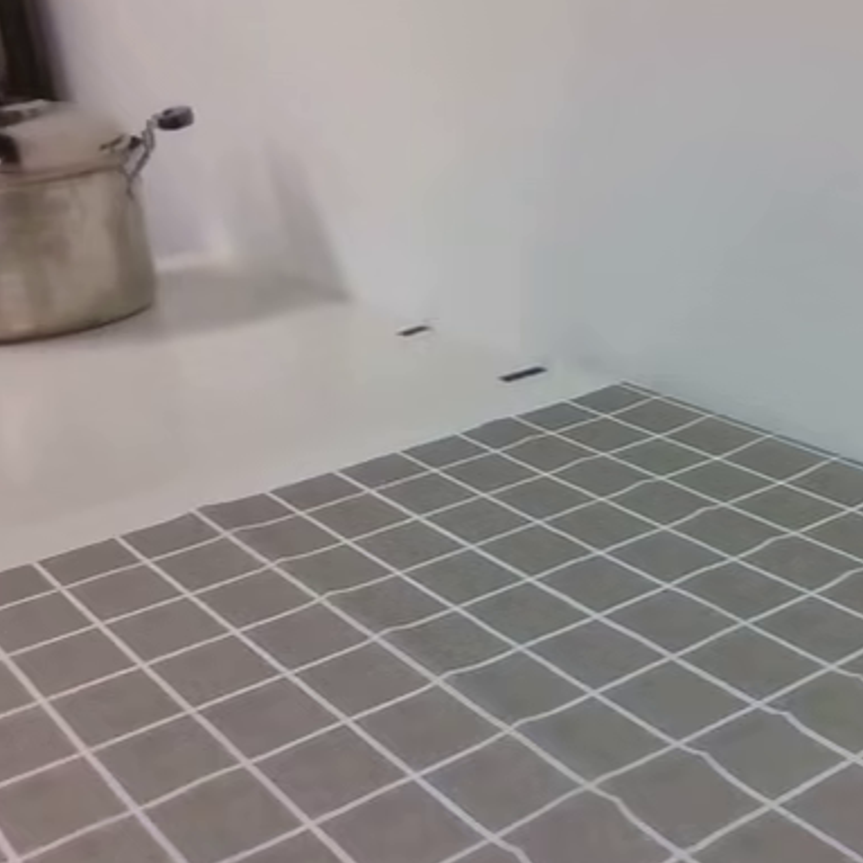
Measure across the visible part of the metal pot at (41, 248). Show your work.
Real size ≈ 19.7 cm
Edge pixels: (23, 338), (67, 105)
Size in the image = sqrt((67 - 23)^2 + (338 - 105)^2) = 237 px
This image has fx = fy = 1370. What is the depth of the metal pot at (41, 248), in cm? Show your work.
Depth = focal length * real size / size in the image = 1370 * 19.7 / 237 = 113.9 cm
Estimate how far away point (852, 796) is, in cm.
44.1
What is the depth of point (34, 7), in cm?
149.2
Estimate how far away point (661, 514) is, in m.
0.658
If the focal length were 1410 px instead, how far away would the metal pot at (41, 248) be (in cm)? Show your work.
Depth = focal length * real size / size in the image = 1410 * 19.7 / 237 = 117.2 cm
